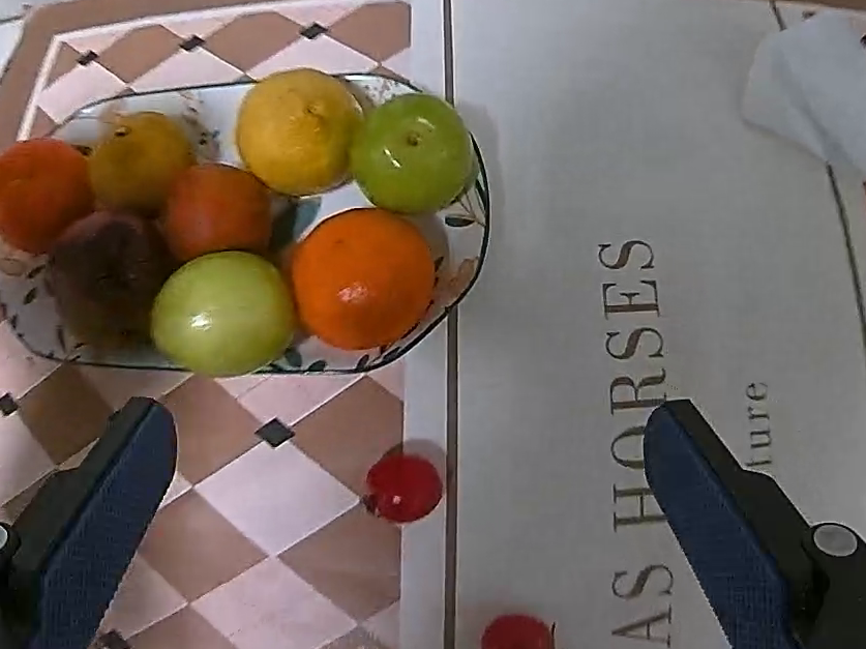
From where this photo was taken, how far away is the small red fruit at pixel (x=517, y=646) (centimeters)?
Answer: Looks like 22.4 cm.
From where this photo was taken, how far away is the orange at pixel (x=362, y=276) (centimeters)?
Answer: Looks like 25.8 cm.
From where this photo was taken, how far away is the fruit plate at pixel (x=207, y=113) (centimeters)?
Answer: Looks like 34.7 cm.
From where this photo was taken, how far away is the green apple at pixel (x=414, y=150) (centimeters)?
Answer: Looks like 26.7 cm.
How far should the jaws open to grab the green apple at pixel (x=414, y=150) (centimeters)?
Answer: My estimate is 5.2 cm.
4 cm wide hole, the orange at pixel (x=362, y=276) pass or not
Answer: no
